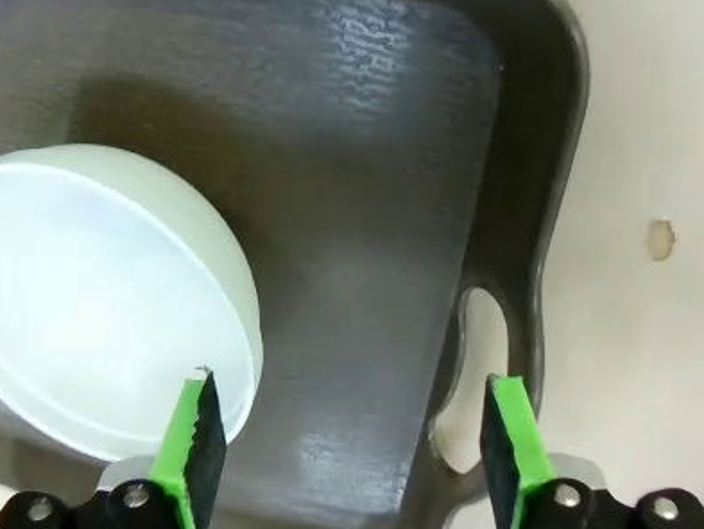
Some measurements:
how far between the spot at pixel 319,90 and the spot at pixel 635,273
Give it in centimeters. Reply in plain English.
11.8 cm
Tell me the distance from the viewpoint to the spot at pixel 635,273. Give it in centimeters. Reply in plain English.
Depth: 20.3 cm.
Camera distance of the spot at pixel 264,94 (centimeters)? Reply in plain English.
It's roughly 18.8 cm from the lens.
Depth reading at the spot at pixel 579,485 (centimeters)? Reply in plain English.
Estimated at 10.6 cm.
